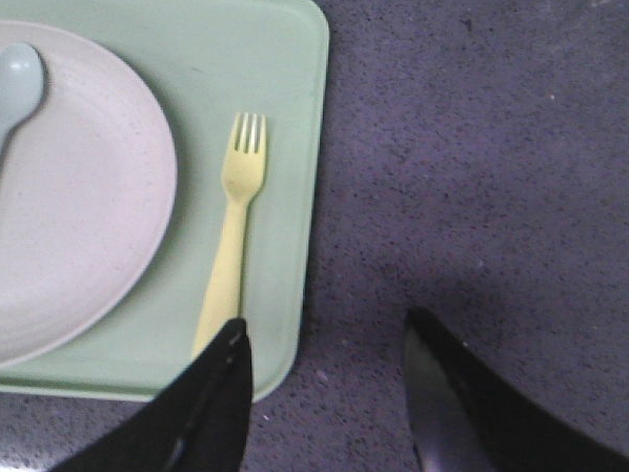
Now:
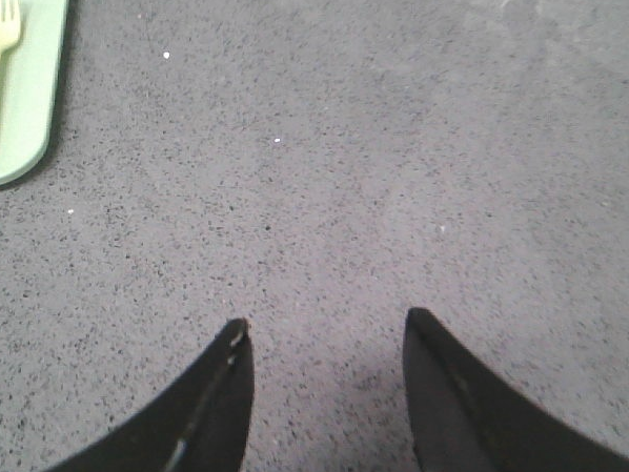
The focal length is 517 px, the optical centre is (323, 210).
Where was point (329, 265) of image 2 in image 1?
out of view
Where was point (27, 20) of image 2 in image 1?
[271, 149]
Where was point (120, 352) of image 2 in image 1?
out of view
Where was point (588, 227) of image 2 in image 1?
out of view
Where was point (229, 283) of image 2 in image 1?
out of view
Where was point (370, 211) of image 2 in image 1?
out of view
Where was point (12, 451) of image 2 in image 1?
out of view
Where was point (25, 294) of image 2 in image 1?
out of view
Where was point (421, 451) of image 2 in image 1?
on the gripper
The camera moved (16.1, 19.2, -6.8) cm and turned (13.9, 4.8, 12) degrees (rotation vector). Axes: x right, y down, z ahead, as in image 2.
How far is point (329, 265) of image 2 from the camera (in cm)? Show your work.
Match in image 1: out of view, so can't triangulate
Depth by eye: about 31.4 cm
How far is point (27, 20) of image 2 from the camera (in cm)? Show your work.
Match in image 1: (271, 149)
Lens distortion: small
Without the rotation = (271, 149) rotated by (-13.9, -4.8, -12) degrees = (228, 291)
Parallax in y = 291 - 20 = 271 px
Pixels from centre = 291 - 210 = 81 px
Depth = (focal length * move down - pixels from centre * move ahead) / parallax = (517 * 19.2 - 81 * (-6.8)) / 271 = (9926.4 - (-550.8)) / 271 = 10477.2 / 271 = 38.7 cm
